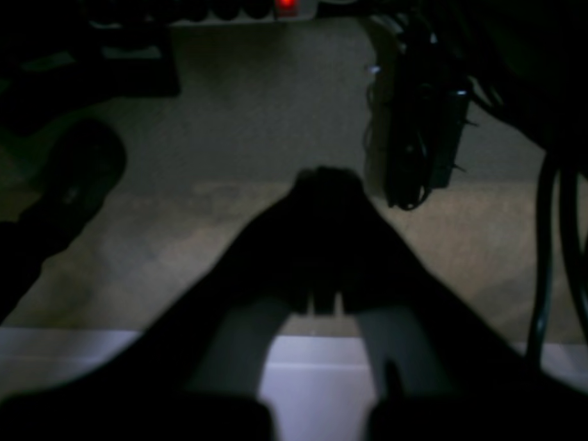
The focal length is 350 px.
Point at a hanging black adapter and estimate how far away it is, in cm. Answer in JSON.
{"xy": [424, 127], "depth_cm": 56.7}
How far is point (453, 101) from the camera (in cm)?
51.9
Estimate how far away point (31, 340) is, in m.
1.040
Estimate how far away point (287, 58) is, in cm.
57.9
